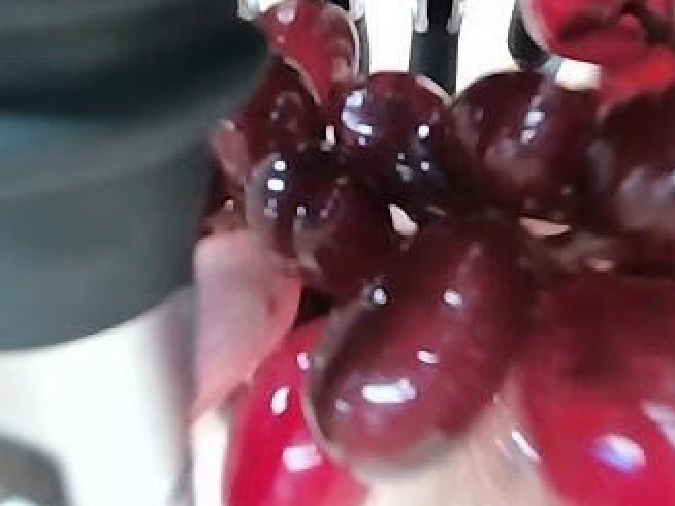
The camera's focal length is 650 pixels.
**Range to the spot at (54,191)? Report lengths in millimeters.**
Roughly 53 millimeters from the viewpoint.

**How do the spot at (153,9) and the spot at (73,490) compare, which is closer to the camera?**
The spot at (153,9) is closer.

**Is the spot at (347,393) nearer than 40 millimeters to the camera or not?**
No.

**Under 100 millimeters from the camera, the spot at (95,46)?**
Yes.

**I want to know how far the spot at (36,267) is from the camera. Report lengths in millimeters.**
The depth is 58 millimeters.

